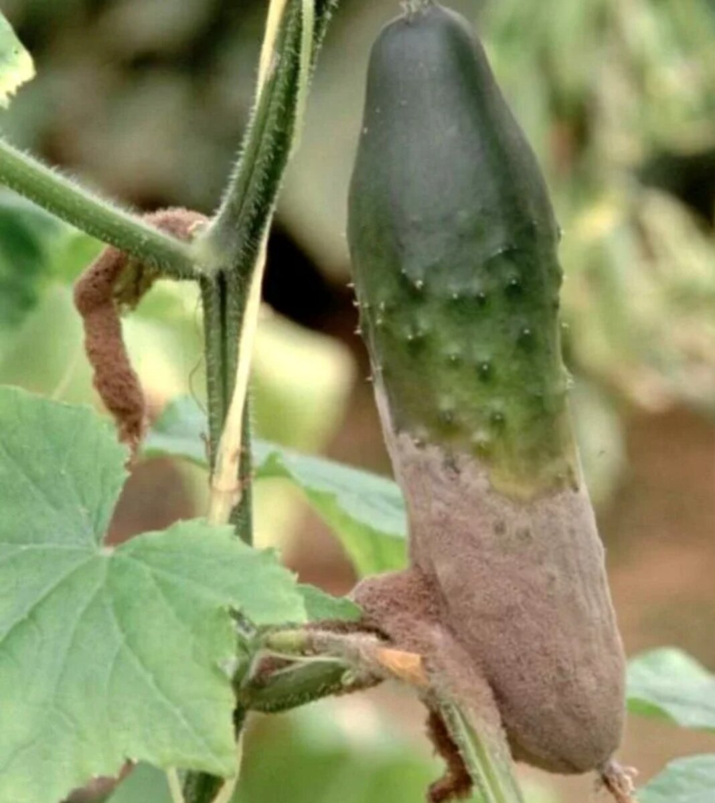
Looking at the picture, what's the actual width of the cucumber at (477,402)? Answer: 1.4 inches.
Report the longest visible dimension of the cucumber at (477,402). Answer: 5.7 inches.
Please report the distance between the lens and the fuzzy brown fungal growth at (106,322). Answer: 20.6 inches.
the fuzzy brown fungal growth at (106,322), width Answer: 0.3 inches.
